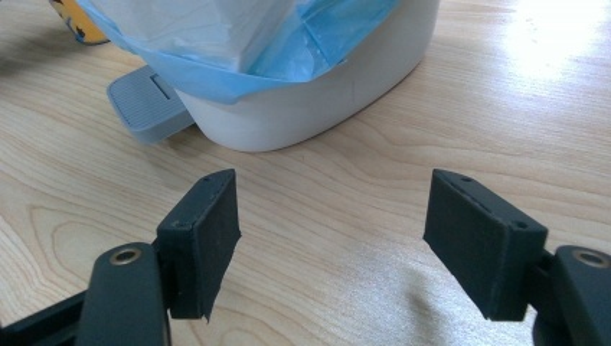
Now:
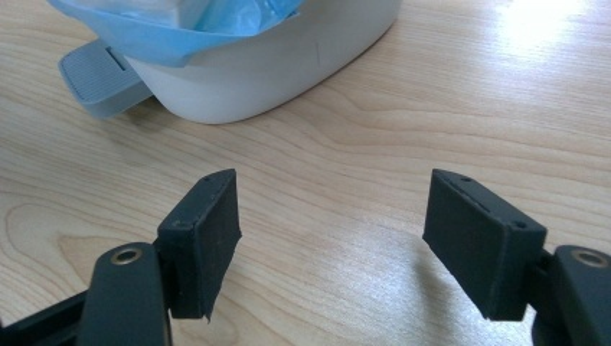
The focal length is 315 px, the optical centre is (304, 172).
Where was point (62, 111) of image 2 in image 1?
[103, 133]
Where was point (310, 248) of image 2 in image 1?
[346, 279]
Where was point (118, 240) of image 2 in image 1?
hidden
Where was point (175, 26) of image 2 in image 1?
[234, 71]
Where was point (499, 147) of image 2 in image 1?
[528, 187]
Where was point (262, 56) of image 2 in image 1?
[304, 94]
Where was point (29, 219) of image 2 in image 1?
[74, 237]
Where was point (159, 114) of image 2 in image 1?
[196, 139]
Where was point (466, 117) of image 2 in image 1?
[494, 156]
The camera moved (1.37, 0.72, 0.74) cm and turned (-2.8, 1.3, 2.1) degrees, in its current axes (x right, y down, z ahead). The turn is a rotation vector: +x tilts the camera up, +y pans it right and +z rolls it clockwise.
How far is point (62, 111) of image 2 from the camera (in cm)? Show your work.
In image 1: (103, 133)
Lens distortion: small
Without the rotation = (103, 133) rotated by (2.8, -1.3, -2.1) degrees = (90, 124)
Shift in x = 90 - 62 = 28 px
Pixels from centre = 90 - 304 = -214 px
Depth = (focal length × move right - pixels from centre × move ahead) / shift = (315 × 1.37 - (-214) × 0.74) / 28 = (431.55 - (-158.36)) / 28 = 589.91 / 28 = 21.1 cm
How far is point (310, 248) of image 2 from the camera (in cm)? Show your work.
In image 1: (346, 279)
Lens distortion: small
Without the rotation = (346, 279) rotated by (2.8, -1.3, -2.1) degrees = (342, 260)
Shift in x = 342 - 310 = 32 px
Pixels from centre = 342 - 304 = 38 px
Depth = (focal length × move right - pixels from centre × move ahead) / shift = (315 × 1.37 - 38 × 0.74) / 32 = (431.55 - 28.12) / 32 = 403.43 / 32 = 12.6 cm
